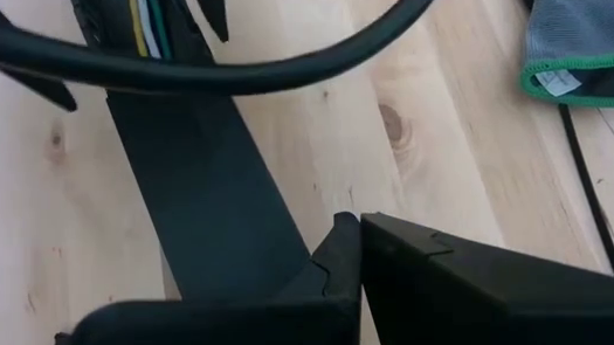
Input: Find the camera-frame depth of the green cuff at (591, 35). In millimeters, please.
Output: About 203 mm.
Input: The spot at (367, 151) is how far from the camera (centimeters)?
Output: It's roughly 21.1 cm from the lens.
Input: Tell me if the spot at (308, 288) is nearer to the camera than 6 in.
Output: yes
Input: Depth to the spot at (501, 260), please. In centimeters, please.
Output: I'd estimate 6.0 cm.
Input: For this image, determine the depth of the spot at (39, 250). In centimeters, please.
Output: It's about 19.9 cm away.
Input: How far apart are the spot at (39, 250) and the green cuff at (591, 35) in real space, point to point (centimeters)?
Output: It's about 31.9 cm.
